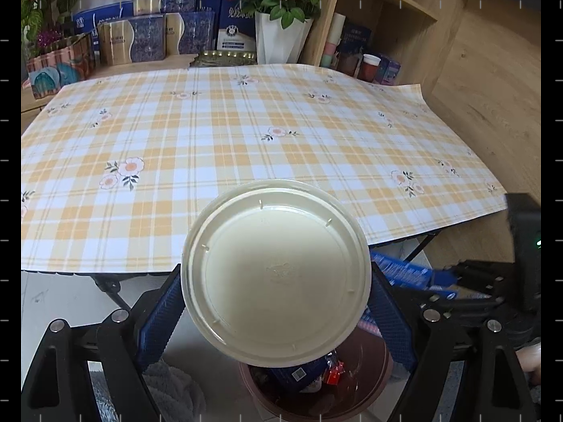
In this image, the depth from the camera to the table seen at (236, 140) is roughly 0.367 m.
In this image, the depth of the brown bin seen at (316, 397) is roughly 0.419 m.
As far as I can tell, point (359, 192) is 0.347 m from the camera.
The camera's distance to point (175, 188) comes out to 0.285 m.
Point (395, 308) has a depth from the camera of 0.079 m.
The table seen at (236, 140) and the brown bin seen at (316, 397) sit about 0.535 m from each other.
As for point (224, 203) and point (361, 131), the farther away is point (361, 131).
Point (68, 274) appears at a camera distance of 0.186 m.
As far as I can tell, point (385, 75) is 0.818 m from the camera.
